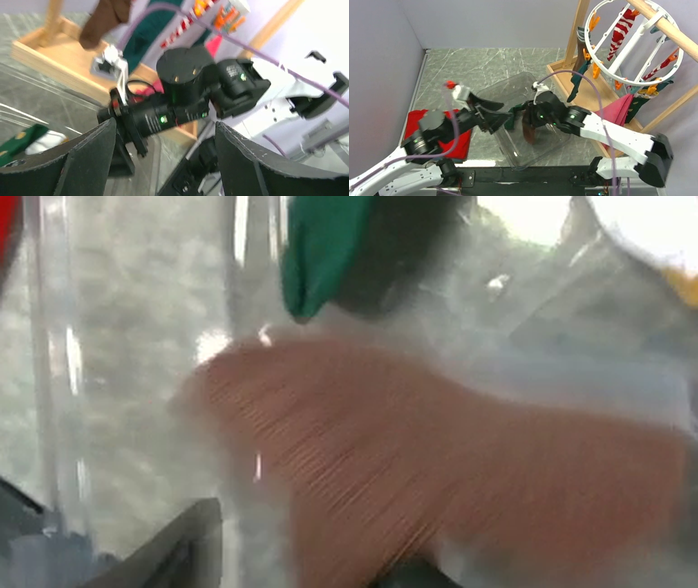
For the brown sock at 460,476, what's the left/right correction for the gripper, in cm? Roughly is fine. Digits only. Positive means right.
4
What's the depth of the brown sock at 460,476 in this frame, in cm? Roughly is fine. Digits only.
15
